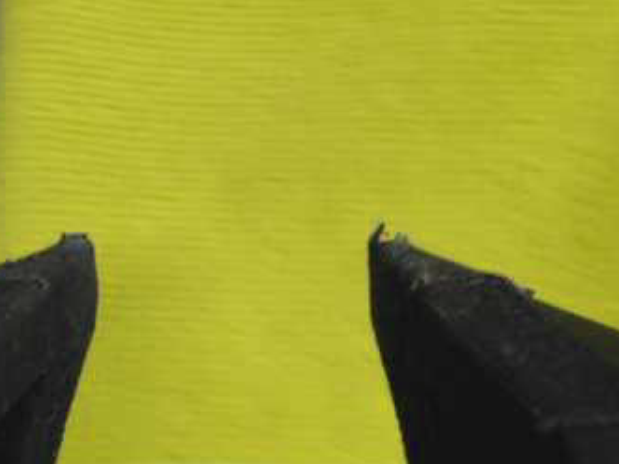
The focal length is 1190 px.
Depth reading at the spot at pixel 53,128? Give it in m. 0.218 metres
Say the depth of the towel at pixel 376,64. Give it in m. 0.225 metres
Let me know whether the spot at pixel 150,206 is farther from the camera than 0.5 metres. No
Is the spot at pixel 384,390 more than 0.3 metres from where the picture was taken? No
